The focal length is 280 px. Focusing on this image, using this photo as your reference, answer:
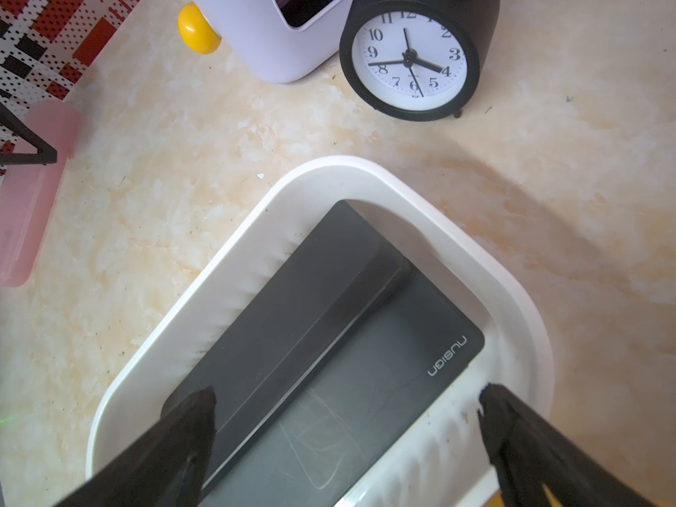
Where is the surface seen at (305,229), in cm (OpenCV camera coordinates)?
(-2.2, -1.6, 19.9)

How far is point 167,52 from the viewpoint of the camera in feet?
1.073

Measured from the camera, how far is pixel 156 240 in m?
0.280

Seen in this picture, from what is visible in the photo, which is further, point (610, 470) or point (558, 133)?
point (558, 133)

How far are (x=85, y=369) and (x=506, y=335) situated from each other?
0.361m

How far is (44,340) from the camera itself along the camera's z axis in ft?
1.010

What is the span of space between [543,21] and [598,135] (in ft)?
0.291

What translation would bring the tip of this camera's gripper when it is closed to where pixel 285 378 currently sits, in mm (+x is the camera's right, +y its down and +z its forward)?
(-31, 15, 62)

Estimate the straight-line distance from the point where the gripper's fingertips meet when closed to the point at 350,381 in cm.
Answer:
7.3

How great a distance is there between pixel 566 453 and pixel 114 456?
0.240 m

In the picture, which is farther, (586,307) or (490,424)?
(586,307)

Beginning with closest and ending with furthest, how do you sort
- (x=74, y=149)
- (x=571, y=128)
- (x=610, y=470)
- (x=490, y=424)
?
1. (x=490, y=424)
2. (x=610, y=470)
3. (x=571, y=128)
4. (x=74, y=149)

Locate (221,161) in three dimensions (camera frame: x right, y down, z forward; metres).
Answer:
(-0.110, -0.081, 0.271)

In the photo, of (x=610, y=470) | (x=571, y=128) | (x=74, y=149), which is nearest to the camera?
(x=610, y=470)

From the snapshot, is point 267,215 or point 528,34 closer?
point 267,215

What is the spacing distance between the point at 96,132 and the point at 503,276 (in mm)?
446

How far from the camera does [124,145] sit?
0.323 m

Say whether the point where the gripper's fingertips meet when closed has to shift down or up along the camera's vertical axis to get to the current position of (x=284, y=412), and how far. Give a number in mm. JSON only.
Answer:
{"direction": "down", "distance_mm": 40}

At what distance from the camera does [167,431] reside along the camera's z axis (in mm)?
77

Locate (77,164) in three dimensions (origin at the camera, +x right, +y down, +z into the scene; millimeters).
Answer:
(-312, -99, 346)

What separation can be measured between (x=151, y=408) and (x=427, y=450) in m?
0.186

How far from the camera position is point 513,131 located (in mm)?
188

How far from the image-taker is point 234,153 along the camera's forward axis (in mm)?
267

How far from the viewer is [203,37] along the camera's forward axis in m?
0.221

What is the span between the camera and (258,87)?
271 mm

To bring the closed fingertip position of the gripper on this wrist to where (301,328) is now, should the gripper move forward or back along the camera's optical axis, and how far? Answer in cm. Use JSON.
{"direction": "forward", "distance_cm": 5.9}

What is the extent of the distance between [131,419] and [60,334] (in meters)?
0.188
